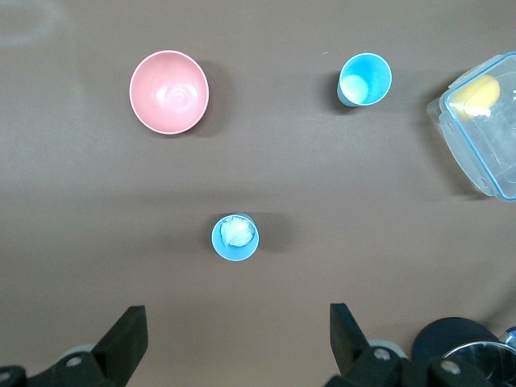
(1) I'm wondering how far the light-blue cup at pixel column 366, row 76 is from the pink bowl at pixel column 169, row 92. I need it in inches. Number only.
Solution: 13.5
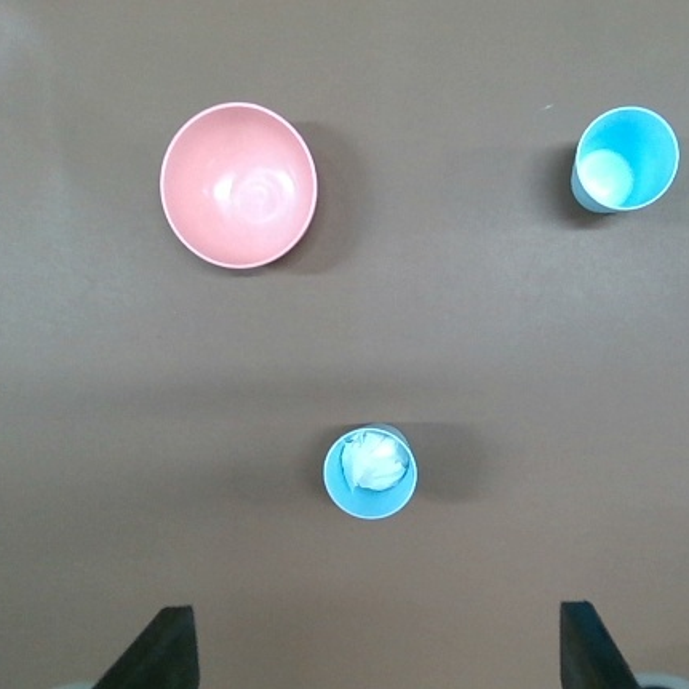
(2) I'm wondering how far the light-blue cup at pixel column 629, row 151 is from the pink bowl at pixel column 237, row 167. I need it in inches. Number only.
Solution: 13.4
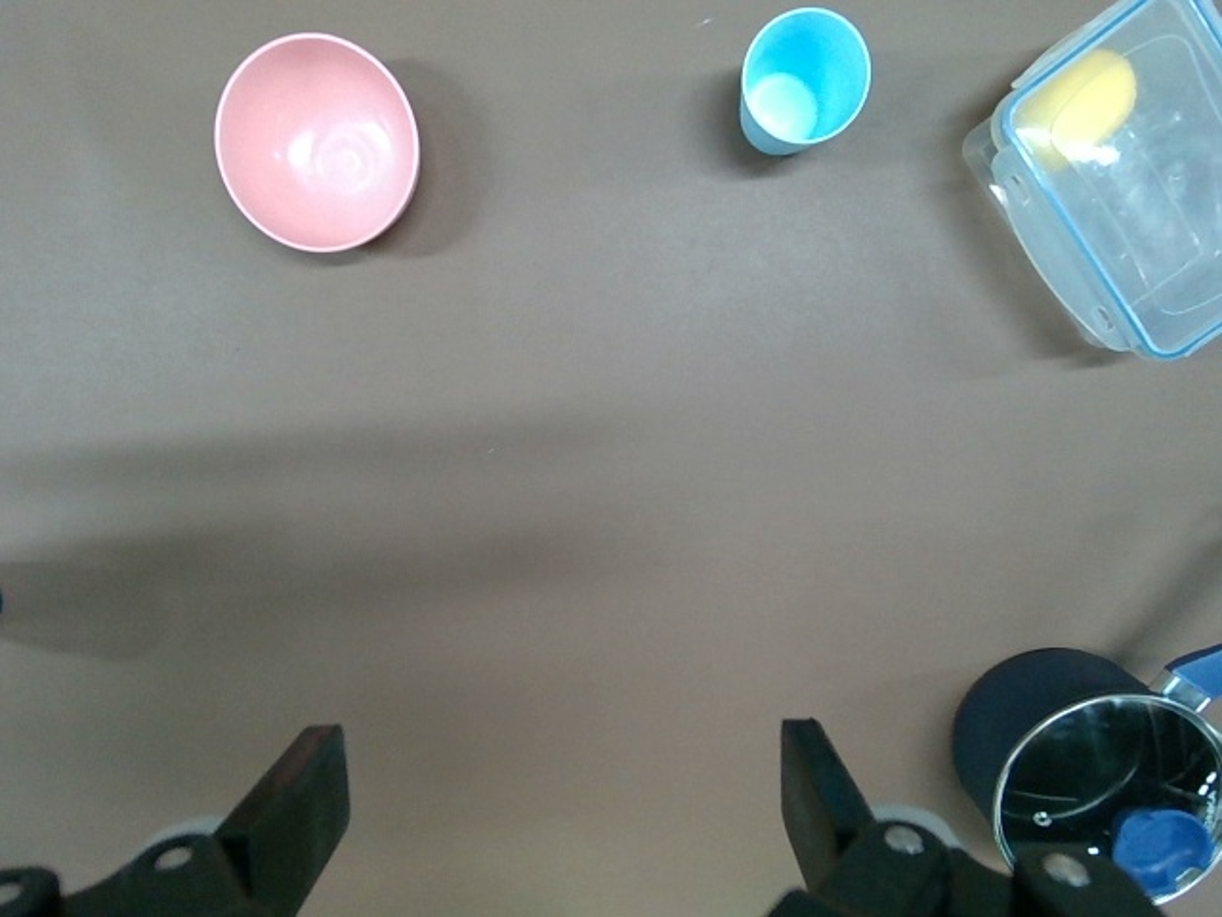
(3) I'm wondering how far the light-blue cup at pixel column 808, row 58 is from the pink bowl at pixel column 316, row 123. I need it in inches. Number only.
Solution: 13.4
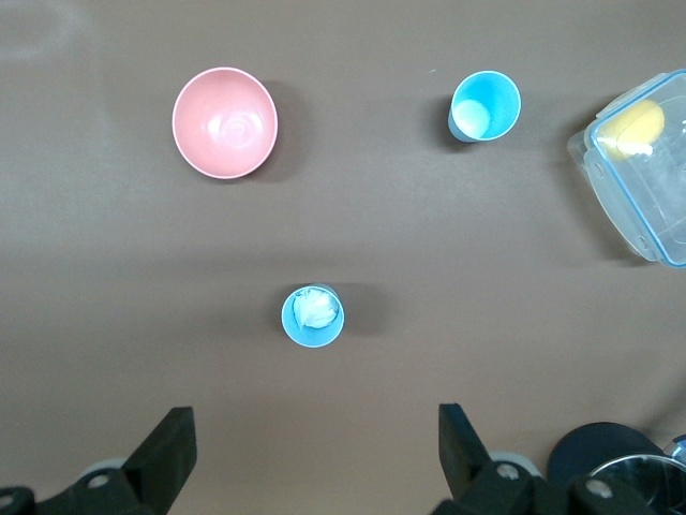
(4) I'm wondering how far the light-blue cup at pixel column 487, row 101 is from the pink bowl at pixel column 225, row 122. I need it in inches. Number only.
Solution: 13.5
